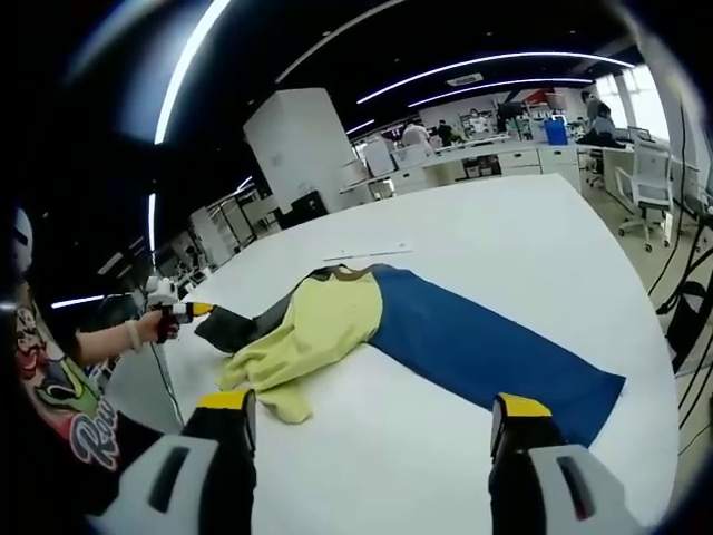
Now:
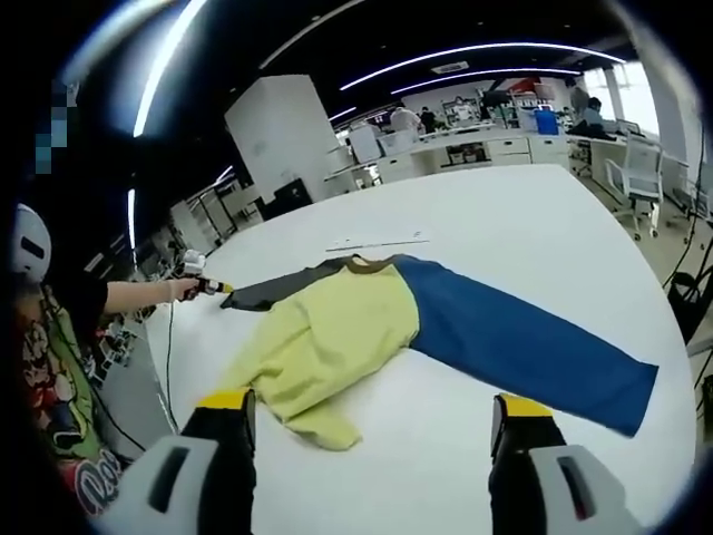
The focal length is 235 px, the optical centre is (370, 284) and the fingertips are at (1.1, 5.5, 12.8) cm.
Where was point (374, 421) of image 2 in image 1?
[328, 403]
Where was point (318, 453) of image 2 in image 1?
[278, 424]
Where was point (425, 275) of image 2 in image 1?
[396, 282]
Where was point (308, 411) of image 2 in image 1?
[274, 388]
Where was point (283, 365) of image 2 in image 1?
[267, 351]
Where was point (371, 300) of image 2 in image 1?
[345, 302]
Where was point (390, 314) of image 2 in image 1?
[357, 314]
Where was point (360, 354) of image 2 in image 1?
[324, 346]
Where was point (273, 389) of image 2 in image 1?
[256, 369]
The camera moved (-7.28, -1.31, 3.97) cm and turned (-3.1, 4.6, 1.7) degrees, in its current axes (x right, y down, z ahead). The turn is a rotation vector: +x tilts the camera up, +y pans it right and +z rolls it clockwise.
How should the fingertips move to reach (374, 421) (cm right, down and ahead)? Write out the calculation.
Match in image 1: (328, 403)
Lens distortion: too large to triangulate
Depth by eye ~ 21.2 cm
Right of the camera ~ 0.4 cm
Down from the camera ~ 14.1 cm
Offset = (right, down, depth) - fingertips = (0.4, 14.1, 21.2) - (1.1, 5.5, 12.8) = (-0.7, 8.6, 8.4) cm
Between the fingers? no
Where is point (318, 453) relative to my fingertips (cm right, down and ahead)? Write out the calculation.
Match in image 1: (278, 424)
Lens distortion: too large to triangulate
Depth by eye ~ 19.8 cm
Right of the camera ~ -5.5 cm
Down from the camera ~ 17.8 cm
Offset = (right, down, depth) - fingertips = (-5.5, 17.8, 19.8) - (1.1, 5.5, 12.8) = (-6.6, 12.3, 7.0) cm
Between the fingers? no
